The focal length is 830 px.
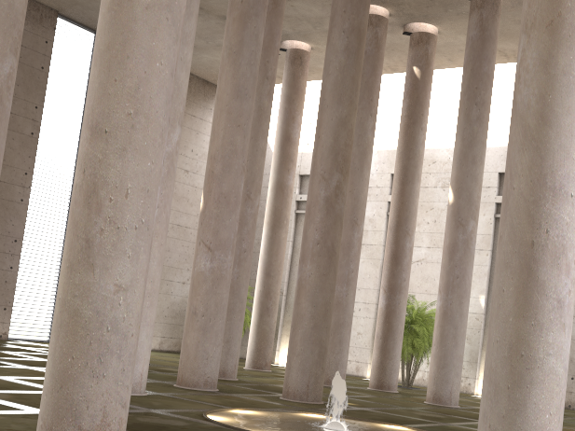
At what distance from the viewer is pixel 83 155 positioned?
787 cm

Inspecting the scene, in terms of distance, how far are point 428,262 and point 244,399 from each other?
46.9 ft

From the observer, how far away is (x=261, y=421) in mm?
12013

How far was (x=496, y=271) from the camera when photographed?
8011 millimetres

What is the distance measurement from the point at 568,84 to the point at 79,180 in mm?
4713

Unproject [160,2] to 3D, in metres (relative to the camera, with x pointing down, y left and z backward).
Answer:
(-2.00, 1.18, -8.01)

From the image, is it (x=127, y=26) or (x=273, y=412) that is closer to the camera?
(x=127, y=26)

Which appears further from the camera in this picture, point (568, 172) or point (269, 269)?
point (269, 269)

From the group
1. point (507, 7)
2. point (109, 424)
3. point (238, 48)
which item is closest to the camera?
point (109, 424)

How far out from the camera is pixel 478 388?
26.3 metres

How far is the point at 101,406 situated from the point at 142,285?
3.85 feet

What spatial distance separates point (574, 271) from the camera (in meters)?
7.77

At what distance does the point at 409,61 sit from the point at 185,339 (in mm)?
11709

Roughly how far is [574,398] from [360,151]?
32.7 feet

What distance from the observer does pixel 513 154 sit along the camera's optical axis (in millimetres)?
8059

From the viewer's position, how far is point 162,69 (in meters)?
8.01

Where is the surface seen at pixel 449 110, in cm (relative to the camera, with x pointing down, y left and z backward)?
(-364, -565, -2874)

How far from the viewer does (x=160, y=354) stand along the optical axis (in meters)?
28.7

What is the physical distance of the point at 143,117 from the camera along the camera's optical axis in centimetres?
785

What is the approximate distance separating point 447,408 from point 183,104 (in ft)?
31.5

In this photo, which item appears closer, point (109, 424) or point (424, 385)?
point (109, 424)

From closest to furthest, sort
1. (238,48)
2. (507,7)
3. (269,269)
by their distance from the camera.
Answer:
(238,48) → (507,7) → (269,269)

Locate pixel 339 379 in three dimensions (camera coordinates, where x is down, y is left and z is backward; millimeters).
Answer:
(2435, -775, -12165)
